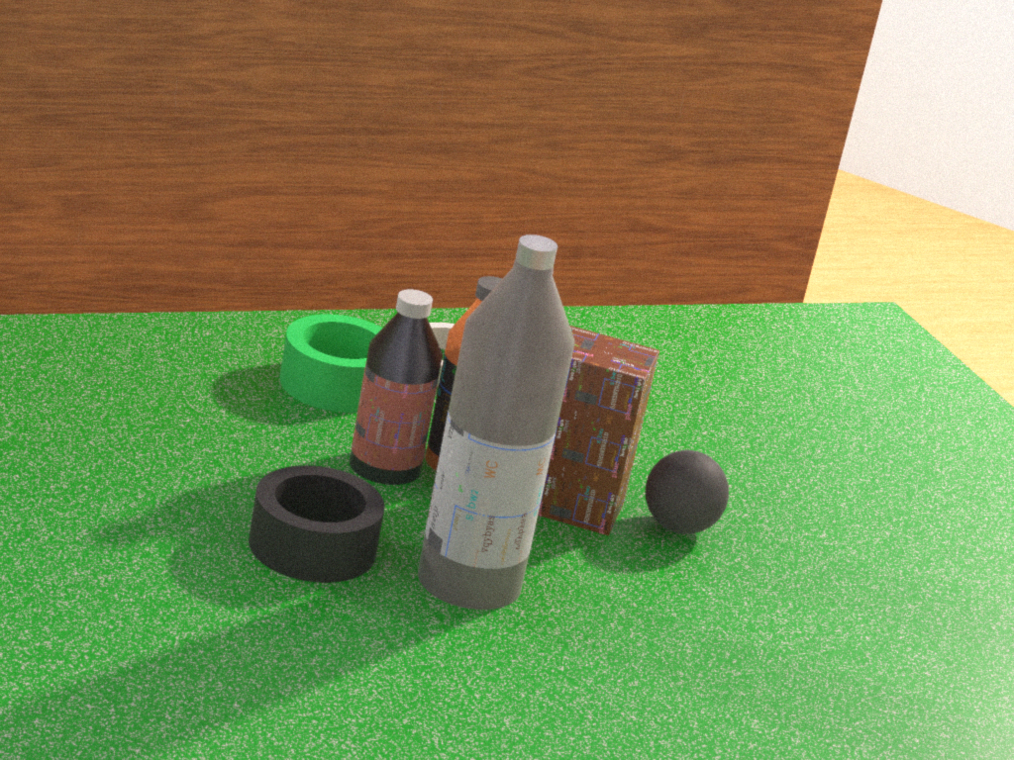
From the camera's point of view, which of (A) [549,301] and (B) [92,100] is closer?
(A) [549,301]

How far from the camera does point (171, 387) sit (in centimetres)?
212.4

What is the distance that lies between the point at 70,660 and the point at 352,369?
49.5 cm

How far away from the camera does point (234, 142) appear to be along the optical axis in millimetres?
2412

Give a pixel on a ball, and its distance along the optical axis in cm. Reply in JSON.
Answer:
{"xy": [686, 492], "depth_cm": 200.8}

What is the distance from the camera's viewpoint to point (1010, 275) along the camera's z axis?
5.007m

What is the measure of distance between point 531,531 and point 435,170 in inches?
29.26

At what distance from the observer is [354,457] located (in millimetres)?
2044

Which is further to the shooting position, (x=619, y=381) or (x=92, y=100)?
(x=92, y=100)

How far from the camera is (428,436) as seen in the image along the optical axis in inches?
83.79

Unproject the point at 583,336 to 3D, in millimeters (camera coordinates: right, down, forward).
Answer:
(67, -38, 2008)

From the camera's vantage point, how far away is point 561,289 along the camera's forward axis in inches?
104.93

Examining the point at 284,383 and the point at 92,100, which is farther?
the point at 92,100

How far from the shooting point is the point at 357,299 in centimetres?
256.5

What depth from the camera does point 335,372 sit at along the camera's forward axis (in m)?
2.121

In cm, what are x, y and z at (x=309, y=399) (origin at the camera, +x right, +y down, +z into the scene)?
(-18.4, 1.8, 213.9)

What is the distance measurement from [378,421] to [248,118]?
0.526m

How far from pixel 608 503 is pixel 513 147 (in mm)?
653

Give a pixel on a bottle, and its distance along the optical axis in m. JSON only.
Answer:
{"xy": [498, 436], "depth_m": 1.808}
